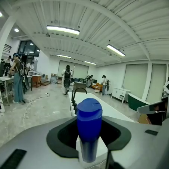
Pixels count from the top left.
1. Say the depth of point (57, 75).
543.2 centimetres
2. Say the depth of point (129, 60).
286.9 centimetres
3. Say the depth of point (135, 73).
275.2 centimetres
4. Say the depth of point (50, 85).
435.7 centimetres
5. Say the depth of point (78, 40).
247.1 centimetres
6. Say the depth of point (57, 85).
468.2 centimetres
